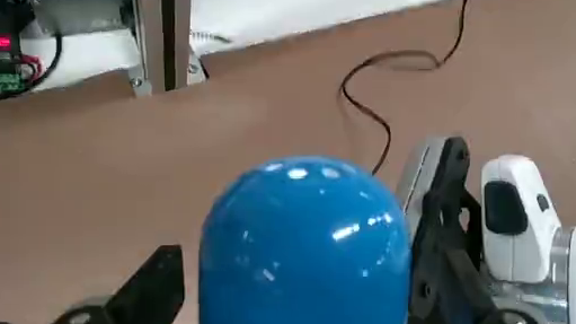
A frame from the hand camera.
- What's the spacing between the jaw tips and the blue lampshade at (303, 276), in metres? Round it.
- ~0.05 metres
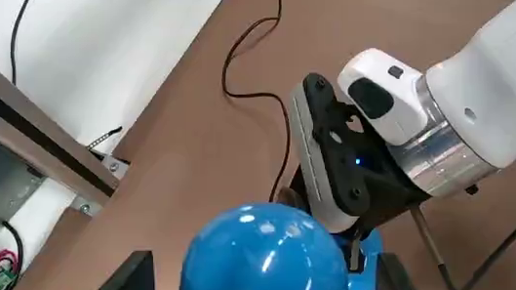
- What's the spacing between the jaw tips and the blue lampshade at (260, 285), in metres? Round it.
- ~0.04 metres
